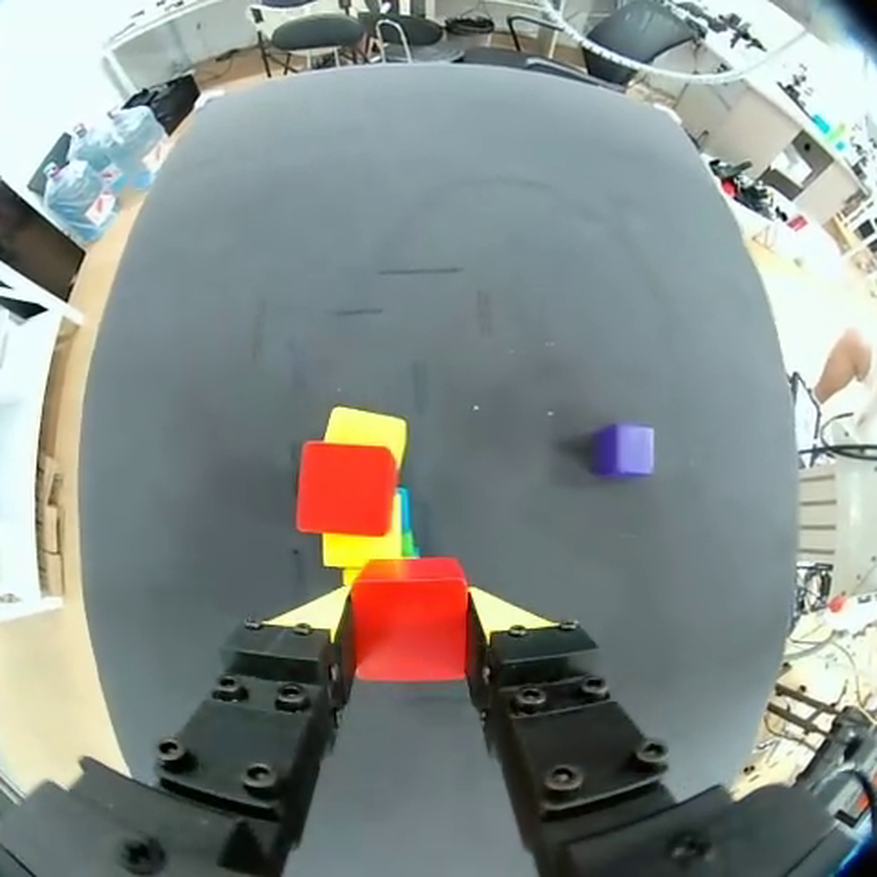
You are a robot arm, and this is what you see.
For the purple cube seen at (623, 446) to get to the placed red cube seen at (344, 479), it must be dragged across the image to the left.
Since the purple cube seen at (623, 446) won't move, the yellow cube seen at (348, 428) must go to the right in the image to meet it.
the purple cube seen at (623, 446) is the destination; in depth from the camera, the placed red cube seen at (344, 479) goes farther
